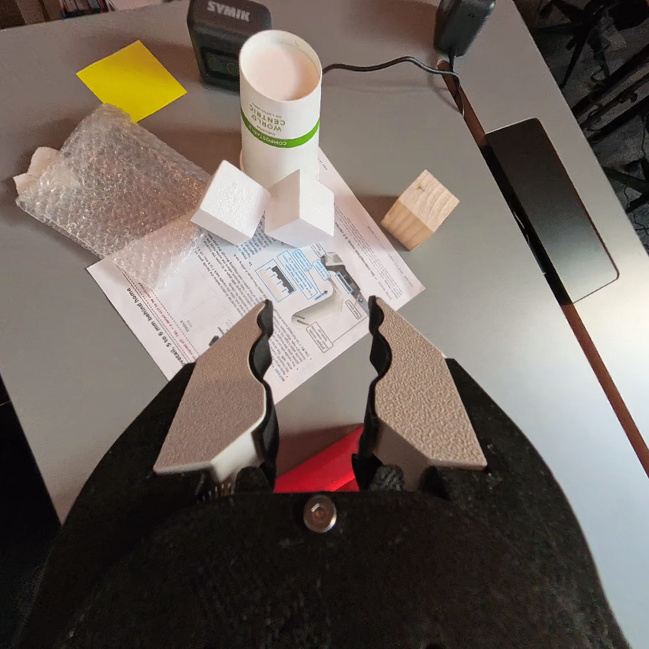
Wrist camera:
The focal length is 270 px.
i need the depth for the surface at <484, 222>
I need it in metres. About 0.350 m from the camera.
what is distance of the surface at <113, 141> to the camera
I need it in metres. Looks like 0.264 m.
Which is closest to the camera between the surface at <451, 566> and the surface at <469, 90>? I'd say the surface at <451, 566>.
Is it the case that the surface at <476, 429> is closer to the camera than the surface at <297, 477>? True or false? true
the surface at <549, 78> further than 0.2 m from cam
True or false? true
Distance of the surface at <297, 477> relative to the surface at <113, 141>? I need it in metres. That's roughly 0.370 m.
